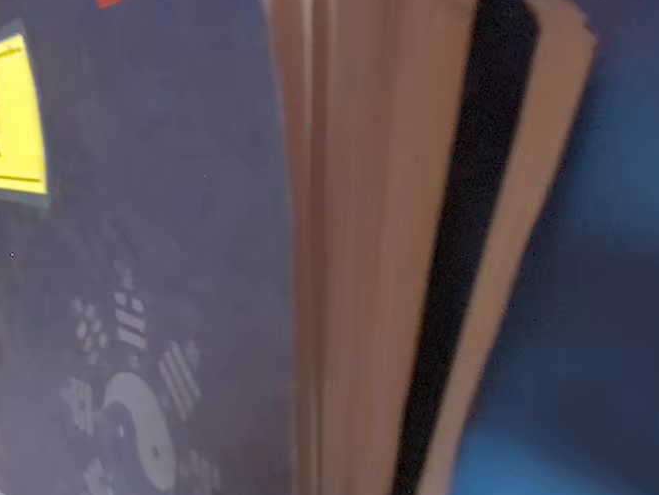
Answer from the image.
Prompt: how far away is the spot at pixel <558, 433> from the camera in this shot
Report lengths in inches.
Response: 4.9in

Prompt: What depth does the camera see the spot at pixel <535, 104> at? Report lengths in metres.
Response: 0.115m

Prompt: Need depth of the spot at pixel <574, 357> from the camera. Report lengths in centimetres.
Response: 12.6cm

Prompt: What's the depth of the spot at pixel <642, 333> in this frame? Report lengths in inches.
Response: 4.7in

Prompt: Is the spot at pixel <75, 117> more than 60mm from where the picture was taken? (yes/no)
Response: Yes

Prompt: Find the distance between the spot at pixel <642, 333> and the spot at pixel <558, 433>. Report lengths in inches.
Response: 0.8in

